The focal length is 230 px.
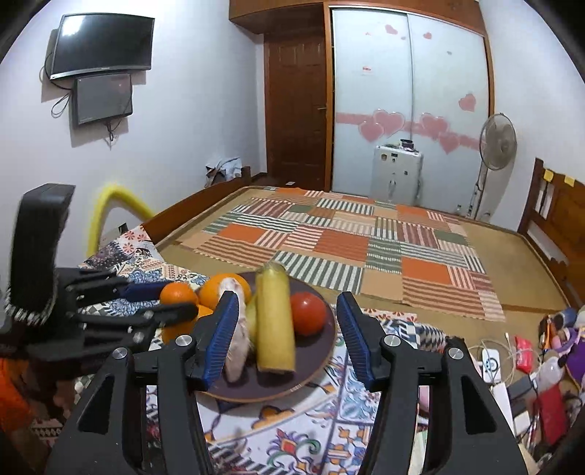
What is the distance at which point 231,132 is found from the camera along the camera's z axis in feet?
6.966

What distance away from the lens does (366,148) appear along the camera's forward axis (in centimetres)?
179.7

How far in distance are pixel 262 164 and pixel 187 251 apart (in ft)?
7.747

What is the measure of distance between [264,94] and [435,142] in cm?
203.9

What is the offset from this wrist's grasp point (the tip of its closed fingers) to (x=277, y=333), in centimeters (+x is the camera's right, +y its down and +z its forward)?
(-0.9, 4.5, 6.2)

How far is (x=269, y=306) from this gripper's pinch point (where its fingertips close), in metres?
0.081

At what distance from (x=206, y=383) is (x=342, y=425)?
0.168 meters

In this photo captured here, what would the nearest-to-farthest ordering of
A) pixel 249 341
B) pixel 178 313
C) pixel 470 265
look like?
pixel 178 313 → pixel 249 341 → pixel 470 265

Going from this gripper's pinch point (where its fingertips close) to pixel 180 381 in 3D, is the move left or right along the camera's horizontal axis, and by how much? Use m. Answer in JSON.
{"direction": "left", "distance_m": 0.035}

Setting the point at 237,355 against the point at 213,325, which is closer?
the point at 213,325

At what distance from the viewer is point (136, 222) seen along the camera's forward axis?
1.294m

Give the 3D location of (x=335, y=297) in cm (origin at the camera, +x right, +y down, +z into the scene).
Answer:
(12.9, 14.3, 56.5)

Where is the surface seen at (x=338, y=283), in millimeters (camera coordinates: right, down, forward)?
(147, 115, 614)

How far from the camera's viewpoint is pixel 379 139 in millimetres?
1708

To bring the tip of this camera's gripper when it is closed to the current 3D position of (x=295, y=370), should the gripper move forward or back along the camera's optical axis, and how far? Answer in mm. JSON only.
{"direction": "forward", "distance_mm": 69}

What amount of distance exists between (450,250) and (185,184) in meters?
1.838

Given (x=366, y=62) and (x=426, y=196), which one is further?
(x=426, y=196)

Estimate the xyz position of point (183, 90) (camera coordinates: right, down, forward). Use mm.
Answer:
(-814, -1213, 1359)

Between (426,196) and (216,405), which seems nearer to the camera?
(216,405)

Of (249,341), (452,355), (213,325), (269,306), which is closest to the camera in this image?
(452,355)

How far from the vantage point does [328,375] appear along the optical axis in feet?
0.677

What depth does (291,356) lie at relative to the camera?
18.2 cm

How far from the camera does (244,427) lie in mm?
154

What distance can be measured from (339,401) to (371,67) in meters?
2.166

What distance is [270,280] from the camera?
21.9cm

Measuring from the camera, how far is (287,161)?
272.5 cm

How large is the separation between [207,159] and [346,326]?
2094 millimetres
